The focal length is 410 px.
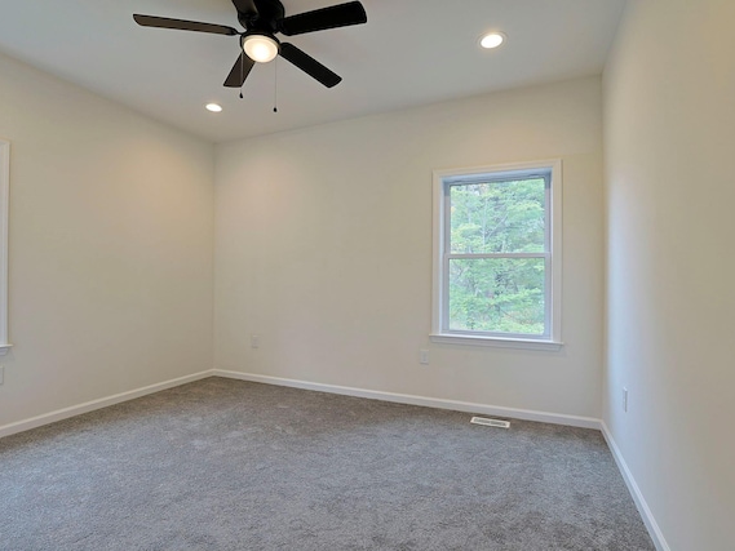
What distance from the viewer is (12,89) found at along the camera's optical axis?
294 centimetres

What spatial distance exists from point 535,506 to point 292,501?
1.25 metres

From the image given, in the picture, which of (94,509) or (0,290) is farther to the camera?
(0,290)

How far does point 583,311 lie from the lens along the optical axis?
10.4 feet

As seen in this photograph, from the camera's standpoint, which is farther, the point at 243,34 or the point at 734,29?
the point at 243,34

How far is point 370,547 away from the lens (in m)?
1.78

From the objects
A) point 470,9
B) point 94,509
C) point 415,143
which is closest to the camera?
point 94,509

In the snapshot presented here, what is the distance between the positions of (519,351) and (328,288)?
1852 millimetres

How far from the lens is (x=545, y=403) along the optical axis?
10.7ft

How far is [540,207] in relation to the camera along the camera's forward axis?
11.1 feet

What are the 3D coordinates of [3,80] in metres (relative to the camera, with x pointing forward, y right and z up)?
(2.89, -2.58, 1.38)

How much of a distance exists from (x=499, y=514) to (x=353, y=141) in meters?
3.25

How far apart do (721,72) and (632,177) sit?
1024 millimetres

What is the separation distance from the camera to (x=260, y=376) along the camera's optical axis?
440 cm

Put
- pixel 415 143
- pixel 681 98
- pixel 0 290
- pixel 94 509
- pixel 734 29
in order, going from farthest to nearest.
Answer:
pixel 415 143, pixel 0 290, pixel 94 509, pixel 681 98, pixel 734 29

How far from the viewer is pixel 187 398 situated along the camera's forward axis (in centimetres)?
383

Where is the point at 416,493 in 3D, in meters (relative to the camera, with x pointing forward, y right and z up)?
(2.20, 0.27, -1.18)

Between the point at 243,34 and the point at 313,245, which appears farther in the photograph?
the point at 313,245

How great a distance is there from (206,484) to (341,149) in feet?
9.97

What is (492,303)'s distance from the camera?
3507 millimetres

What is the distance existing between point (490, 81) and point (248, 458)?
10.7 feet

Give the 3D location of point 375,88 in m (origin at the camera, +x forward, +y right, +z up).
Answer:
(3.35, 0.06, 1.54)

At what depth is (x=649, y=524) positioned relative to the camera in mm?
1888
